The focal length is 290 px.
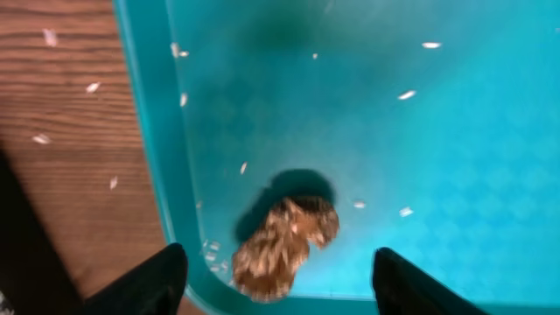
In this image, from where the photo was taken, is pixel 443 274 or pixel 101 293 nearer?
pixel 101 293

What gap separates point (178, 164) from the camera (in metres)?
0.151

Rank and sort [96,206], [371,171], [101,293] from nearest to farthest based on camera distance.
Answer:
1. [101,293]
2. [371,171]
3. [96,206]

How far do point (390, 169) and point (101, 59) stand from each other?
0.508 feet

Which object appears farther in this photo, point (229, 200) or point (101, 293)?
point (229, 200)

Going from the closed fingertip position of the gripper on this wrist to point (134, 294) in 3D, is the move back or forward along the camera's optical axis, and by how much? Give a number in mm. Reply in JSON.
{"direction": "back", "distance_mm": 32}

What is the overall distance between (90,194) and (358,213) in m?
0.161

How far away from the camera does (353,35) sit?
0.405 feet

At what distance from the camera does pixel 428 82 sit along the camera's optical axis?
12.9 centimetres

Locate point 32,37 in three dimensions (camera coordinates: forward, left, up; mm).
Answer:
(135, 119, 58)

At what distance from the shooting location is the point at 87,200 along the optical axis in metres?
0.174

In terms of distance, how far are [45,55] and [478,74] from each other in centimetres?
20.5

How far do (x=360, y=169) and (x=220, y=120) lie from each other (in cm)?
7.6

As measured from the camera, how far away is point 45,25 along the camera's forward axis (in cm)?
13.3

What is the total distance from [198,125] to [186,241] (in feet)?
0.229

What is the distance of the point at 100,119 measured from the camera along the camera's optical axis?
151 millimetres

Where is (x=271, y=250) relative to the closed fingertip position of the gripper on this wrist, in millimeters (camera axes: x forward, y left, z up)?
(55, 4, -15)

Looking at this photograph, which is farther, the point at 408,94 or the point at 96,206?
the point at 96,206

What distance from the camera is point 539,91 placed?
127 millimetres

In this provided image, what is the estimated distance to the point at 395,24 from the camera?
120mm

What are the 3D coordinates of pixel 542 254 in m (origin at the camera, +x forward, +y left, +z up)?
(0.164, -0.152, -0.056)

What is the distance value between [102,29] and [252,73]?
0.239ft

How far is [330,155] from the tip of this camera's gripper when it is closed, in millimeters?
68

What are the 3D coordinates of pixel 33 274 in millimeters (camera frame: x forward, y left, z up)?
(173, 152, -71)

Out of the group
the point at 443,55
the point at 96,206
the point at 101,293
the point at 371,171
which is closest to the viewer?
the point at 101,293

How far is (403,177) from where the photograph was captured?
149 mm

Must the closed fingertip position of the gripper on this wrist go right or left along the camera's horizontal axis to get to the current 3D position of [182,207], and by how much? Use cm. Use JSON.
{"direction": "left", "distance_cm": 5.4}
